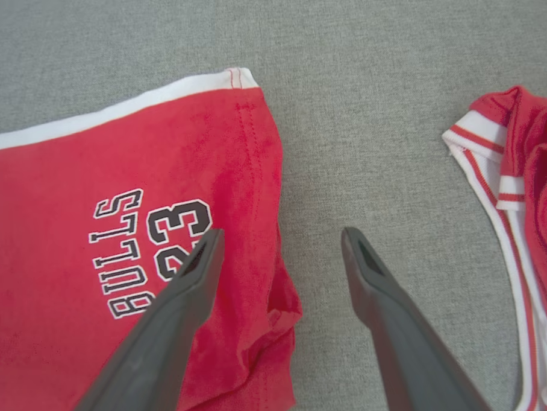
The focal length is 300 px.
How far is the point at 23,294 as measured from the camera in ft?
0.480

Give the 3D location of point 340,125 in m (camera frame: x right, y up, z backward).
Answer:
(0.037, 0.044, -0.160)

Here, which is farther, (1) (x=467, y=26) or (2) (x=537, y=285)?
(1) (x=467, y=26)

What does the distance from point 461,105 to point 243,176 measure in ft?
0.416

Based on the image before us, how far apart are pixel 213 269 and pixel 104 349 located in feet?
0.289

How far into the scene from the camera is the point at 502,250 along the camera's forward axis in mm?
138

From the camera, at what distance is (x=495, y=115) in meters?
0.131

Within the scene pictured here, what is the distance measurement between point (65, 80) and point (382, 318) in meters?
0.222

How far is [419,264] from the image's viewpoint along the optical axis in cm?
14.1

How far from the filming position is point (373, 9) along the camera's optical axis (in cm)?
17.9

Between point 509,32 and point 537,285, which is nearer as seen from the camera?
point 537,285

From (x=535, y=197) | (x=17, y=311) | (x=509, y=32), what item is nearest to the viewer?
(x=535, y=197)

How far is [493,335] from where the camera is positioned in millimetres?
132

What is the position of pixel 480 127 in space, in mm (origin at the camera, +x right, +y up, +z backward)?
(101, 38, -136)

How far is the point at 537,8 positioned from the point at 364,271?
0.219 metres

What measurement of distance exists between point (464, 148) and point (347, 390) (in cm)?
13.1

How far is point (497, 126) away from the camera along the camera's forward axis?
0.133 metres

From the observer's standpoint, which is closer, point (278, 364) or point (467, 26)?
point (278, 364)

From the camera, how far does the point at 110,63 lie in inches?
7.37

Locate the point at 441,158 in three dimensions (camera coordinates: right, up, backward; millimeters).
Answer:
(89, 25, -151)

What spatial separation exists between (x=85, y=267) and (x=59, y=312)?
0.024 metres

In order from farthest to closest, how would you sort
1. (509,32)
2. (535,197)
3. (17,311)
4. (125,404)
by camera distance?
(509,32) > (17,311) > (535,197) > (125,404)

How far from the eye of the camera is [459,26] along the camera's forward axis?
0.170 m
